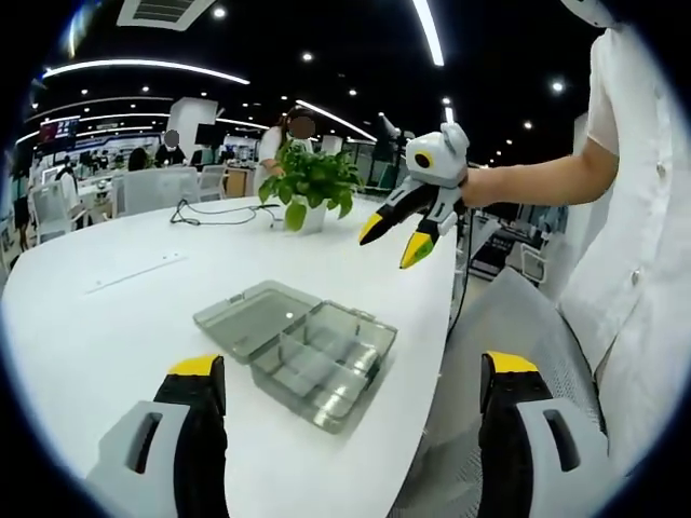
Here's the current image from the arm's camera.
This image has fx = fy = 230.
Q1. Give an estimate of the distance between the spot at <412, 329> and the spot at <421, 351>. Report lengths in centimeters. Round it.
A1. ~6 cm

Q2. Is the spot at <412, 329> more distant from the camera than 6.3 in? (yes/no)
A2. yes

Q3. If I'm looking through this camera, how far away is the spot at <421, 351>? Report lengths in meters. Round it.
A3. ~0.32 m

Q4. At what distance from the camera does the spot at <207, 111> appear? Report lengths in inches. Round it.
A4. ~152 in

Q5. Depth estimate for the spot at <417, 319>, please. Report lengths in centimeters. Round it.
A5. ~40 cm

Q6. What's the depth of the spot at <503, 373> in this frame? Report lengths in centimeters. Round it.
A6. ~7 cm

